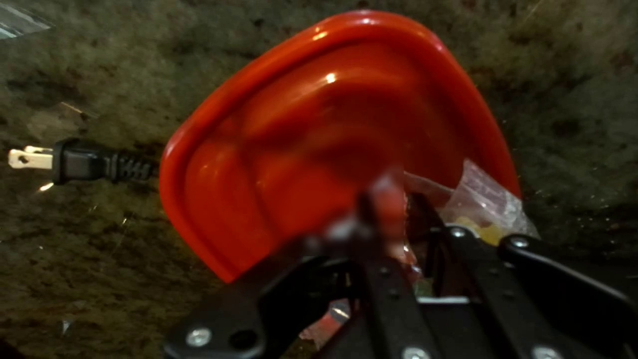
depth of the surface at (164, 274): 22cm
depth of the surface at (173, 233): 20cm
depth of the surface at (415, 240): 15cm
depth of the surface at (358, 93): 15cm
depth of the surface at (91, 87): 16cm
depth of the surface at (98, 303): 23cm
